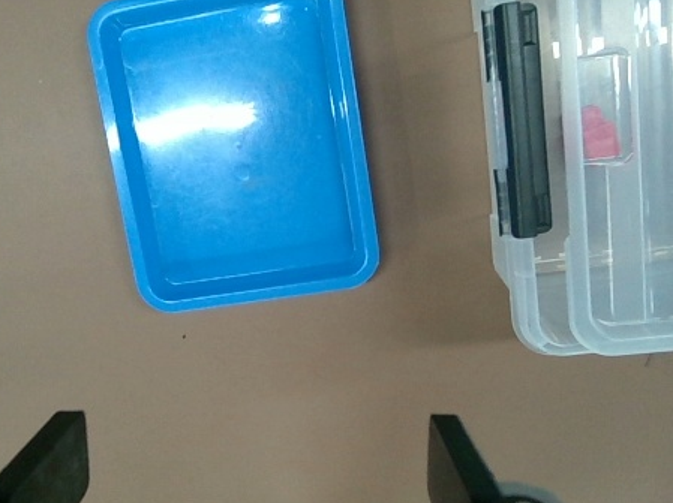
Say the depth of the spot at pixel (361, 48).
~60.0 cm
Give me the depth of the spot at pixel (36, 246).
~63.8 cm
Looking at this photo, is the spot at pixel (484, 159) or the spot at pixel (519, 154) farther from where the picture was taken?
The spot at pixel (484, 159)
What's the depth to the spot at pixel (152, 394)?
~67.4 cm
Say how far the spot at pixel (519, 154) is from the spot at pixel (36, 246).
~52.0 cm
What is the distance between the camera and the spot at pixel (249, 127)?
~61.4 cm
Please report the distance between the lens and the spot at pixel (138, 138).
~61.4 cm
